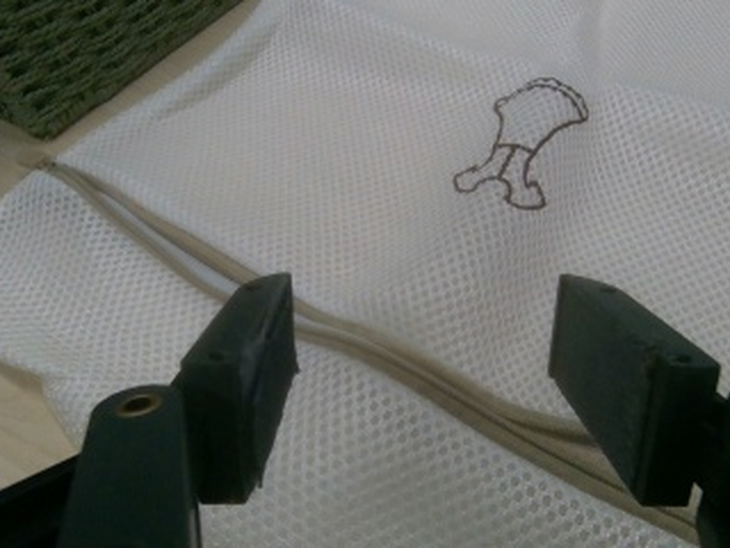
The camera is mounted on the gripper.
(1) Let me know how far beyond the spot at pixel (601, 359) the spot at pixel (505, 234) sits along the viewing direction. Answer in m.
Solution: 0.109 meters
(2) Could you figure out which of the spot at pixel (493, 366) and the spot at pixel (489, 33) is farther away?
Solution: the spot at pixel (489, 33)
(3) Could you estimate how far the spot at pixel (160, 304) is from the camera in m?
Solution: 0.193 meters
(4) How far does the spot at pixel (601, 359) sit from the spot at pixel (393, 375) in m?
Solution: 0.090 meters
(5) Is the camera closer to the spot at pixel (667, 163) than to the spot at pixel (393, 375)?
Solution: no
